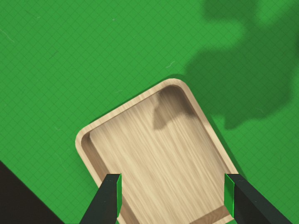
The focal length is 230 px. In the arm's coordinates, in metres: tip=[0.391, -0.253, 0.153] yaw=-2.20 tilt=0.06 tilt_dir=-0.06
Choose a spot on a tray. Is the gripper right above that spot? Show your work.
Tray: at (160, 158)
Going straight down, the gripper lands at: (167, 149)
Error right in the image ~ -0.008 m
Error up in the image ~ -0.011 m
Image right, in the arm's axes = (cos(yaw), sin(yaw)) = (cos(-2.20), sin(-2.20)) = (-0.589, -0.808)
Image up, in the arm's axes = (-sin(yaw), cos(yaw)) = (0.808, -0.589)
Move = error right * image right + error up * image up = -0.008 * (-0.589, -0.808) + (-0.011) * (0.808, -0.589) = (-0.004, 0.013) m
Target = tip + move = (0.391, -0.253) + (-0.004, 0.013) = (0.387, -0.240) m
Length of the move = sqrt((-0.004)**2 + 0.013**2) = 0.014 m
Lined up (within 0.02 m)? 0.014 < 0.02, so yes
